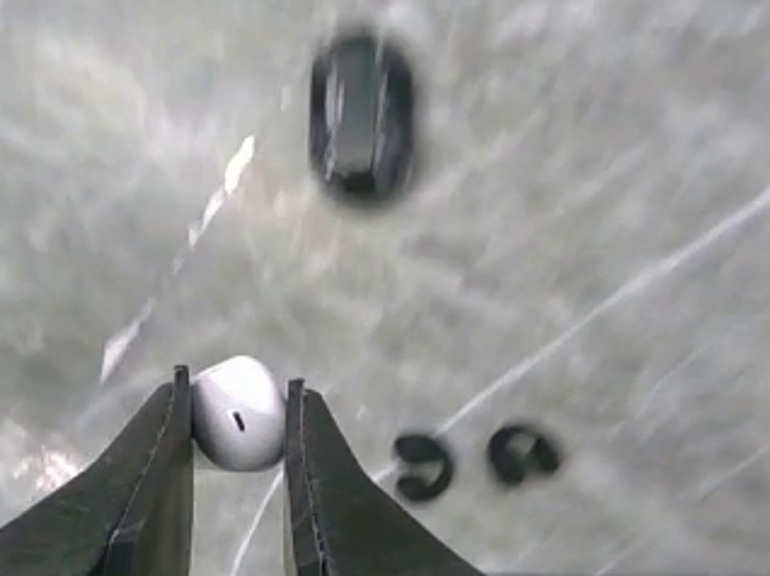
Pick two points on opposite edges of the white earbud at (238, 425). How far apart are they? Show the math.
Physical span ~ 1.8 cm
Edge pixels: (238, 356), (238, 470)
Apparent span = 470 - 356 = 114 px
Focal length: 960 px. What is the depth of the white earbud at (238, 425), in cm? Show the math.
Depth = focal length * physical span / apparent span = 960 * 1.8 / 114 = 15.2 cm
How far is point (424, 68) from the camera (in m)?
0.380
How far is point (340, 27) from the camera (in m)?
0.387
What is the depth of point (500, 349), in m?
0.361
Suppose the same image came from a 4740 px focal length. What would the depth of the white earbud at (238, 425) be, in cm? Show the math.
Depth = focal length * physical span / apparent span = 4740 * 1.8 / 114 = 74.8 cm
